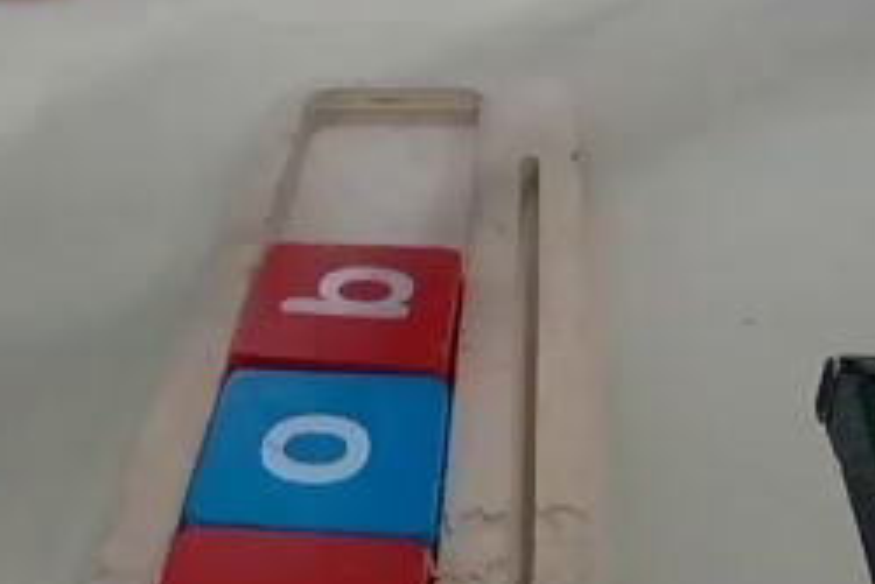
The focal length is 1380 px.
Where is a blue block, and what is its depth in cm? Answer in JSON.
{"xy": [309, 456], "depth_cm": 16.6}
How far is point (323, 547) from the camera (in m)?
0.15
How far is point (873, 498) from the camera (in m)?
0.10
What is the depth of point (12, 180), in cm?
25.6
